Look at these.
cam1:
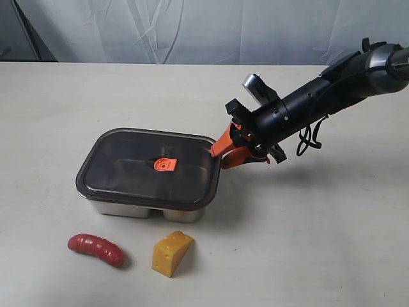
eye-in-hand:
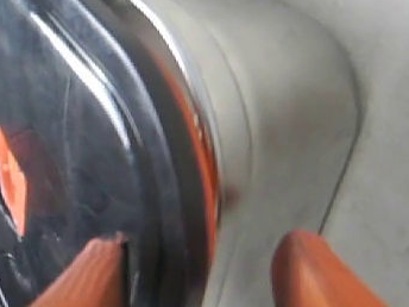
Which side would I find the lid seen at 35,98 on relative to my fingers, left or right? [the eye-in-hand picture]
left
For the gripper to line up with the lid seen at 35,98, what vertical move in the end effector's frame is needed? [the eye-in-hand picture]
Approximately 2.7 centimeters up.
